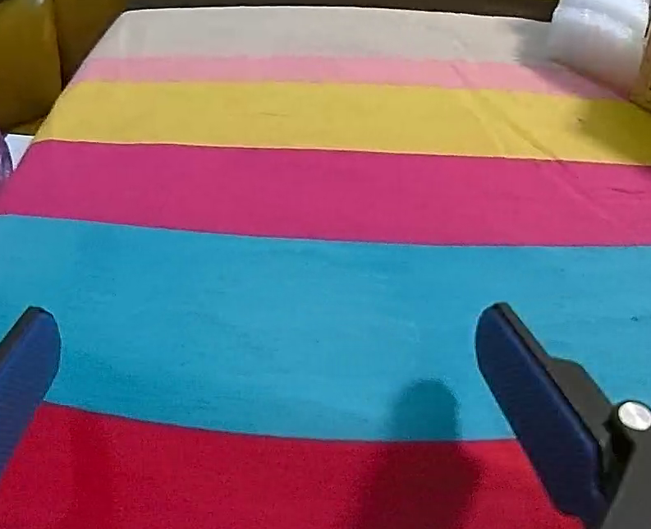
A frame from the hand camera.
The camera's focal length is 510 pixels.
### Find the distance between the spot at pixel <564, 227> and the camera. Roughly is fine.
about 16 cm

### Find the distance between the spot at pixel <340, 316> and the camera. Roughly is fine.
about 14 cm

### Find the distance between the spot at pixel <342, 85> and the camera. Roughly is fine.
about 21 cm

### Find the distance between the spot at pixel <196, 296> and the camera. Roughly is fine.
about 14 cm

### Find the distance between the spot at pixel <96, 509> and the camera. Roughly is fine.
about 10 cm

